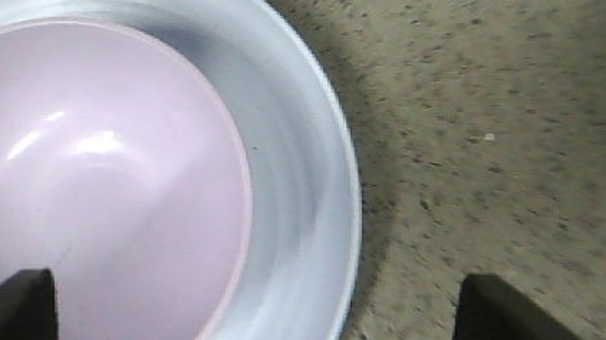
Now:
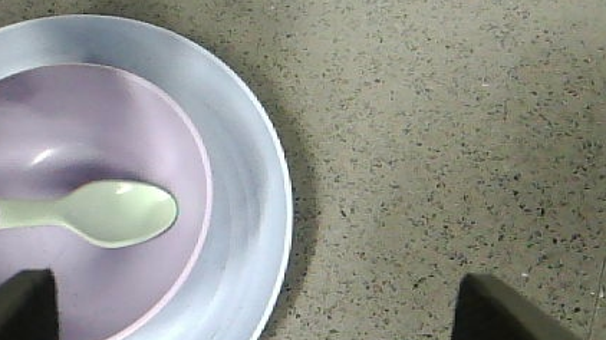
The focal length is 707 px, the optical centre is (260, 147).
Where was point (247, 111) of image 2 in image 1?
[301, 73]
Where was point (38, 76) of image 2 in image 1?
[19, 34]
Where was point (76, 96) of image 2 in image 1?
[73, 58]
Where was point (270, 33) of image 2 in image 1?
out of view
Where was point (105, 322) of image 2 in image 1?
out of view
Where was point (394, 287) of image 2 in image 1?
hidden
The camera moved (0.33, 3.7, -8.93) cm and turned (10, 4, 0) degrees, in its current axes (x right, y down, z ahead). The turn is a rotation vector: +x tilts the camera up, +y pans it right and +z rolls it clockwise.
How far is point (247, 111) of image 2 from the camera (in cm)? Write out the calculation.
In image 1: (301, 73)
Lens distortion: small
Corrected for the turn = (301, 73) rotated by (-10, -4, 0) degrees = (251, 197)
Disparity in y = 197 − 111 = 86 px
Pixels from centre = 197 − 147 = 50 px
Depth = (focal length × move down − pixels from centre × move ahead) / disparity = (707 × 3.7 − 50 × (-8.93)) / 86 = (2615.9 − (-446.5)) / 86 = 3062.4 / 86 = 35.6 cm
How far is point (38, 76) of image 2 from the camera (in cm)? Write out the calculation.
In image 1: (19, 34)
Lens distortion: small
Corrected for the turn = (19, 34) rotated by (-10, -4, 0) degrees = (-34, 157)
Disparity in y = 157 − 76 = 81 px
Pixels from centre = 157 − 147 = 10 px
Depth = (focal length × move down − pixels from centre × move ahead) / disparity = (707 × 3.7 − 10 × (-8.93)) / 81 = (2615.9 − (-89.3)) / 81 = 2705.2 / 81 = 33.4 cm
